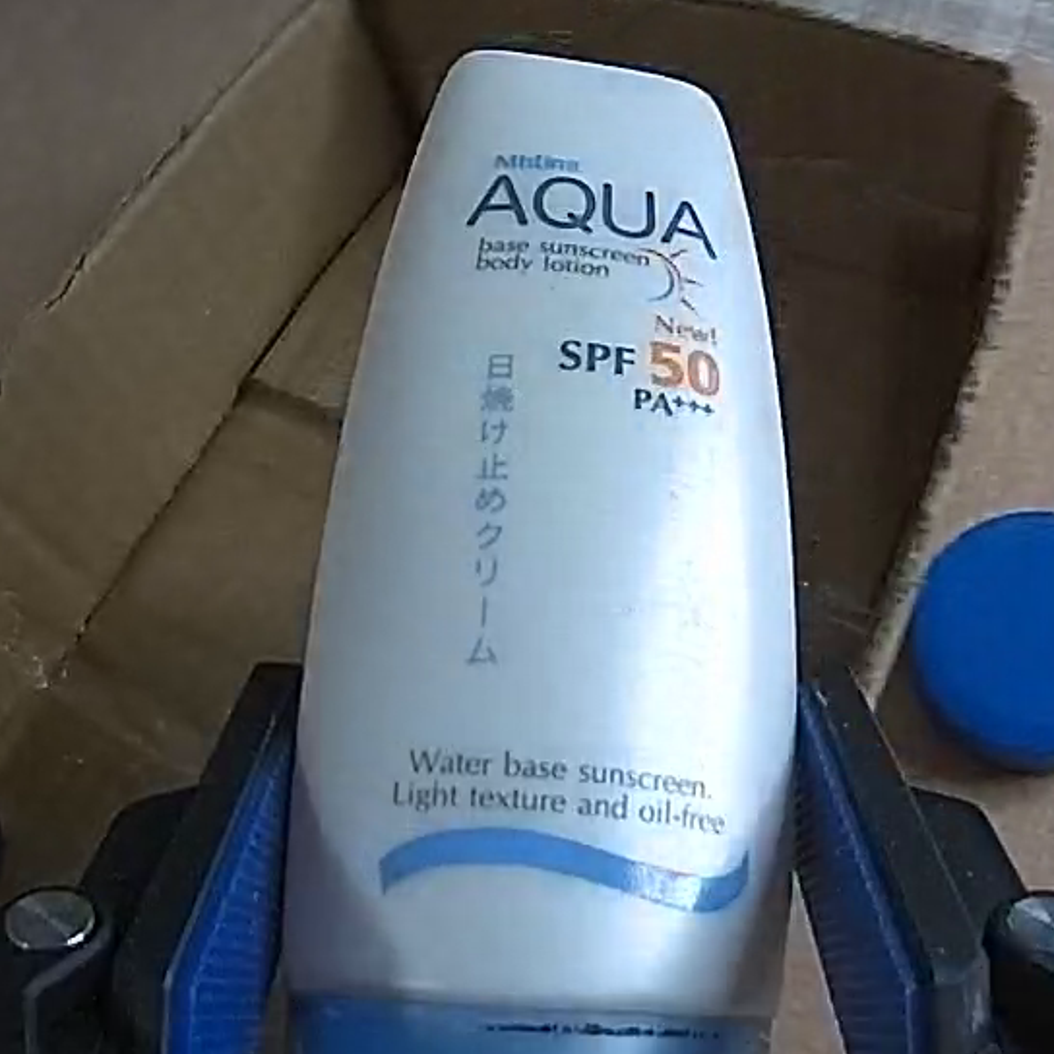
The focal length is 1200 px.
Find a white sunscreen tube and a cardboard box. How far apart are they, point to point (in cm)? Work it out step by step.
White sunscreen tube: pixel (535, 880), depth ≈ 8.9 cm
Cardboard box: pixel (39, 644), depth ≈ 24.0 cm
Difference in the image plane ≈ 11.0 cm
Depth difference = 24.0 - 8.9 = 15.1 cm
Distance = √(difference in the image plane² + depth difference²) = √(11.0² + 15.1²) = 18.7 cm
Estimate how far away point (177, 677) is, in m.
0.241
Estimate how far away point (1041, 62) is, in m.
0.308
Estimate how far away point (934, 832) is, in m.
0.088
